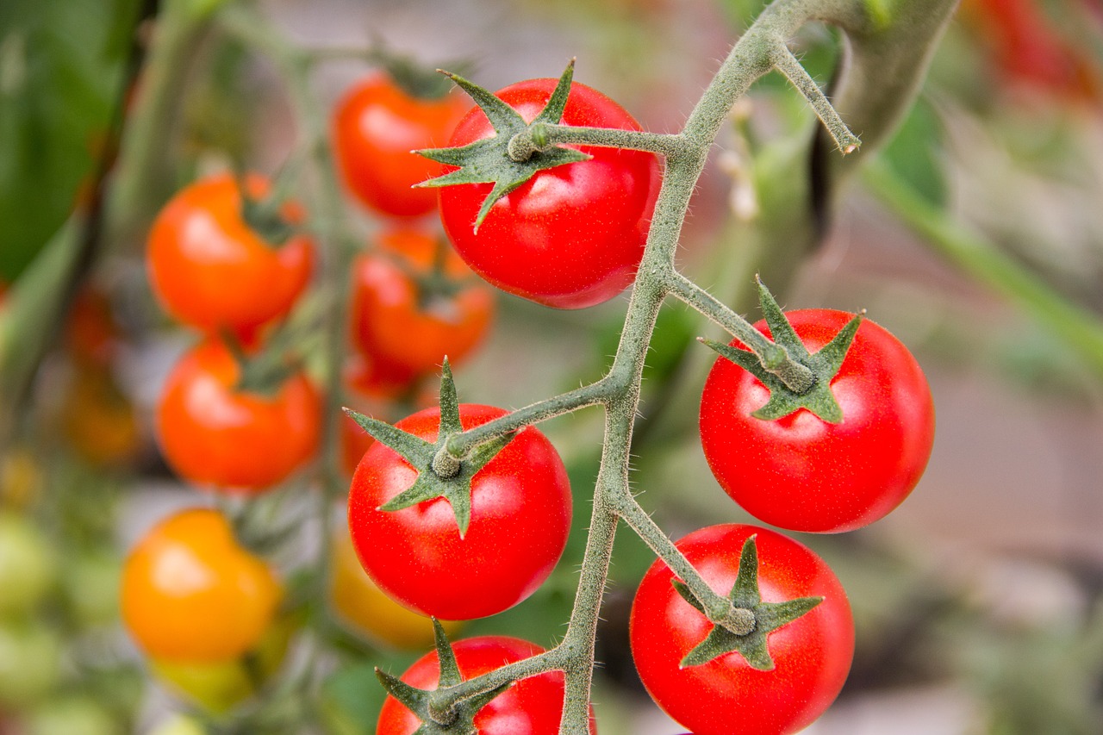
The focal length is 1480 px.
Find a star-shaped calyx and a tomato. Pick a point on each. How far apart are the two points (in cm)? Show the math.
Star-shaped calyx: pixel (436, 457), depth ≈ 18.4 cm
Tomato: pixel (818, 448), depth ≈ 18.8 cm
Difference across the image ≈ 4.8 cm
Depth difference = 18.8 - 18.4 = 0.4 cm
Distance = √(difference across the image² + depth difference²) = √(4.8² + 0.4²) = 4.8 cm
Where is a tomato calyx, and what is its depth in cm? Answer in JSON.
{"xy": [497, 146], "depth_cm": 18.1}
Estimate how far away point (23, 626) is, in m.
0.422
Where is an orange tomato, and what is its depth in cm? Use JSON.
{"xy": [224, 258], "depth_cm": 30.2}
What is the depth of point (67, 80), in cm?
36.3
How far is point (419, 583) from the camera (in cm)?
19.6
